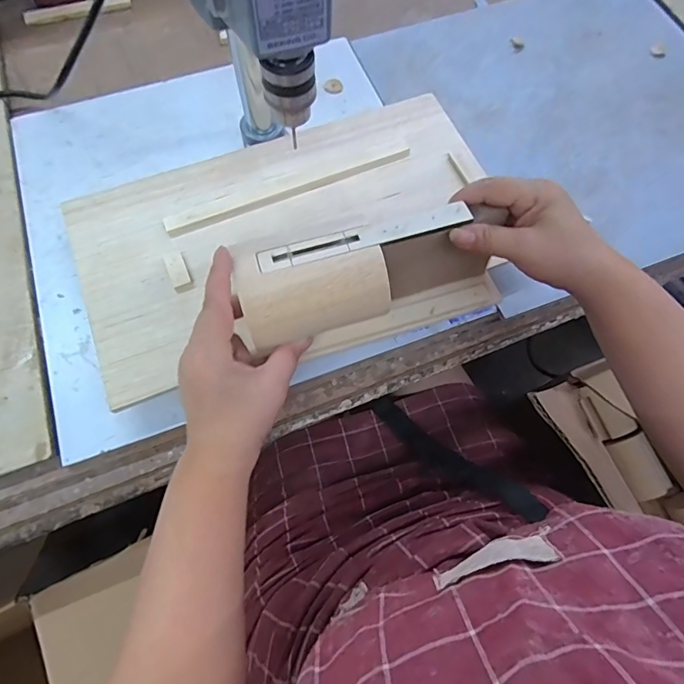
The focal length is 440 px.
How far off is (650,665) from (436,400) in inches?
14.31

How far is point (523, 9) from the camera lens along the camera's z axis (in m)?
0.552

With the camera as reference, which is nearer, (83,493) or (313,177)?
(83,493)

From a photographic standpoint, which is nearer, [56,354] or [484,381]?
[56,354]

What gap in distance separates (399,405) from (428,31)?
45.9 cm

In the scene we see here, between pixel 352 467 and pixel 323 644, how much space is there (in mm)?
253

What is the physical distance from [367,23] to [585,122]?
1.018ft

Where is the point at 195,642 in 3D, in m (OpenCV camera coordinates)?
(-0.081, 0.165, 0.242)

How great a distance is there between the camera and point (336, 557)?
365mm

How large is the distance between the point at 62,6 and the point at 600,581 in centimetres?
78.5

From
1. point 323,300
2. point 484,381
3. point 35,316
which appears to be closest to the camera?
point 323,300

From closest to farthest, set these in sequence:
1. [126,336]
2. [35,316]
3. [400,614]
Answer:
[400,614]
[126,336]
[35,316]

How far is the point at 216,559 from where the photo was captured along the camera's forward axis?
0.260 metres

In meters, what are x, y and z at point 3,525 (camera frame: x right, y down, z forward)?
(-0.273, 0.148, 0.355)

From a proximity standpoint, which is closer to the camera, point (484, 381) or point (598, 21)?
point (598, 21)

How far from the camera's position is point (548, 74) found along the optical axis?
52.9 cm

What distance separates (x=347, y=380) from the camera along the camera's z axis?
409 mm

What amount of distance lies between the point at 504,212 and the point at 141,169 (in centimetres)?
37.2

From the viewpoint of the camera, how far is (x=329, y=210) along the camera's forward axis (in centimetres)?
40.1

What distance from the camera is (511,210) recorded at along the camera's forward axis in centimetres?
30.9

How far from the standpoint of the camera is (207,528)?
0.854 feet

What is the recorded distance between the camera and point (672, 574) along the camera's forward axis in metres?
0.193

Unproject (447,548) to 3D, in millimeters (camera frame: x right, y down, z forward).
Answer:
(72, 141, 301)
